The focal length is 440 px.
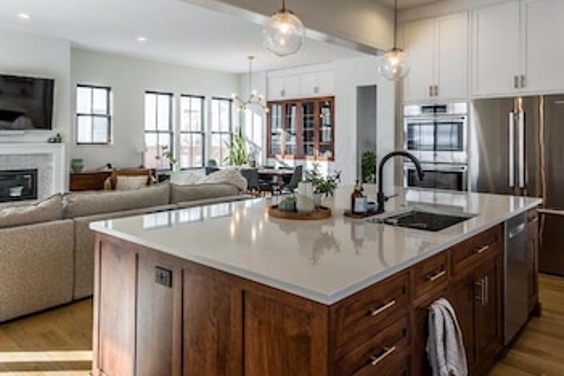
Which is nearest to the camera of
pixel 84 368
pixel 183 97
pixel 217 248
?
pixel 217 248

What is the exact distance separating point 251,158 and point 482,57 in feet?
20.3

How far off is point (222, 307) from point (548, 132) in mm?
3900

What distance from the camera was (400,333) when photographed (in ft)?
5.55

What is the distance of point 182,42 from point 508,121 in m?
5.05

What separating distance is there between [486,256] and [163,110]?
7945 millimetres

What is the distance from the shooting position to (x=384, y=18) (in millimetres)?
4982

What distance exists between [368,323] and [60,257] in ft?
9.04

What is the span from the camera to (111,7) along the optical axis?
5.18 m

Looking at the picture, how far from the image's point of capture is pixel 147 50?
305 inches

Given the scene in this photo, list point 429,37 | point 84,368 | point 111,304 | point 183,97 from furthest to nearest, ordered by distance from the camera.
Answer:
point 183,97, point 429,37, point 84,368, point 111,304

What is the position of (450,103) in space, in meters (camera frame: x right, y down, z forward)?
(1.89, -0.96, 4.80)

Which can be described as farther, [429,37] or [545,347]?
[429,37]

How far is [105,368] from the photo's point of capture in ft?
7.54

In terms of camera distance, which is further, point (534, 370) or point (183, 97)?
point (183, 97)

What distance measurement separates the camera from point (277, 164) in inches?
371

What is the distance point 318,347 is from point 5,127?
6.95 meters

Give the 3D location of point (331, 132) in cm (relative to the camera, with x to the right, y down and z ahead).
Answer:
(94, -107, 820)

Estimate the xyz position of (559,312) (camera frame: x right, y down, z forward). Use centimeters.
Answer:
(211, 93, 338)

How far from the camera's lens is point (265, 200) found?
310 centimetres

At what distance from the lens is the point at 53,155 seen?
7191mm

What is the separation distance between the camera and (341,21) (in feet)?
14.1

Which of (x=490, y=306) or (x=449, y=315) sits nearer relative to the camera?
(x=449, y=315)
